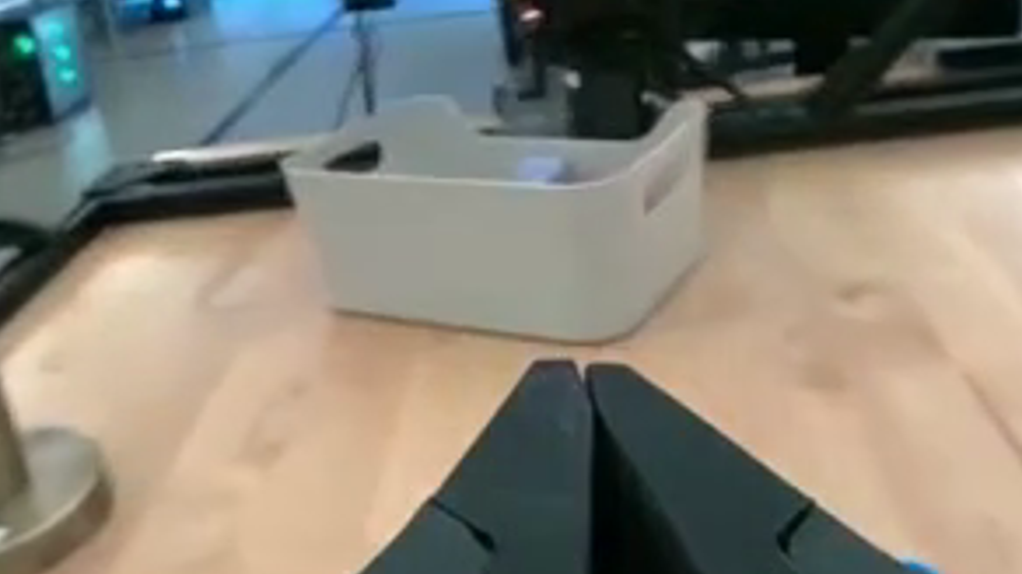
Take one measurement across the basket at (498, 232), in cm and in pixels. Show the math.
Physical span: about 20.7 cm
Edge pixels: (301, 217), (700, 223)
Span in pixels = sqrt((700 - 301)^2 + (223 - 217)^2) = 399 px
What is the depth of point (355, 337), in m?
0.579
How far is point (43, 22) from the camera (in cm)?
474.4
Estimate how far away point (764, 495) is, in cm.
7.6
